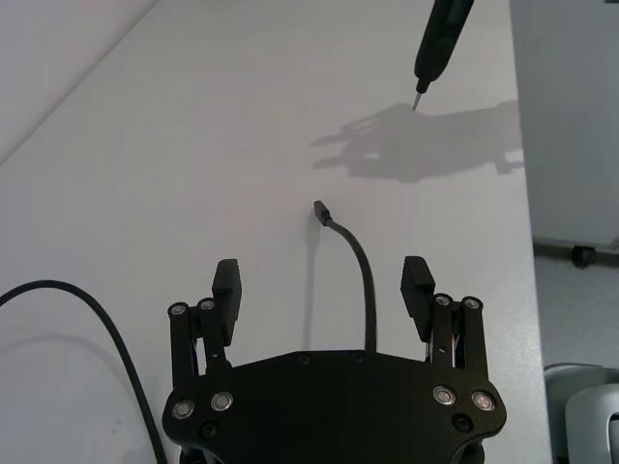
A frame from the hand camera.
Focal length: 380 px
| the surface at (33, 220) observed depth | 31.3 centimeters |
| Euclidean distance the surface at (454, 103) to the short dark bar at (565, 251) | 79.7 centimeters |
| the surface at (545, 298) → the surface at (33, 220) length | 96.0 centimeters |
| the surface at (545, 298) camera depth | 86.2 centimeters |
| lens-to-short dark bar at (565, 251) distance | 91.6 centimeters |
| nearer to lens (the surface at (454, 103) / the surface at (512, 209)) | the surface at (512, 209) |
| the surface at (230, 206) range from camera | 29.1 centimeters |
| the surface at (230, 206) to the surface at (43, 187) straight line | 18.4 centimeters |
